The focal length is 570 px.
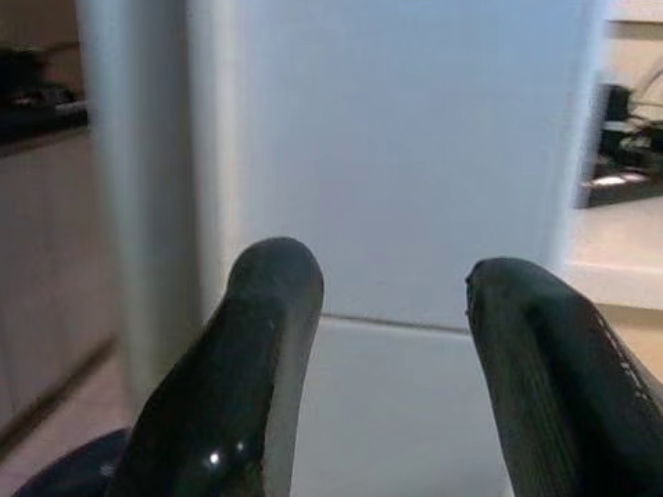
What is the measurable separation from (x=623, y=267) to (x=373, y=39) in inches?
14.42

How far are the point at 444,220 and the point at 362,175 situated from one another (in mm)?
42

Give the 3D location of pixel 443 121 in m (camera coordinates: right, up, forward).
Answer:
(0.047, 0.053, 0.233)

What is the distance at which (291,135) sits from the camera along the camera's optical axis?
0.244m

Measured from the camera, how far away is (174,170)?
0.834ft

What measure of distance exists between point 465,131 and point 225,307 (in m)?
0.180

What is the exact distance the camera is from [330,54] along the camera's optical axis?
0.228 m

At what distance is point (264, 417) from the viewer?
62 mm

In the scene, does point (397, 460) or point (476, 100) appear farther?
point (397, 460)

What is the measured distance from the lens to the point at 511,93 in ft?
0.734

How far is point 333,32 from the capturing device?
224mm

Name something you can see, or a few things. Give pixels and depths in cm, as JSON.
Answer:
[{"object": "pillar", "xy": [412, 95], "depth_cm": 23.0}]

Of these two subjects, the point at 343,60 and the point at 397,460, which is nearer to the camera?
the point at 343,60

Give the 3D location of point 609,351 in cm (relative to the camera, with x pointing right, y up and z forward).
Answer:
(3.3, -1.2, 6.6)

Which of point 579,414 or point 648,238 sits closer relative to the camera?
point 579,414

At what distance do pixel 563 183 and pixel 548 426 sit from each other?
0.192 m

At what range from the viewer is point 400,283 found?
26.9cm

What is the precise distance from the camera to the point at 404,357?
0.931 ft
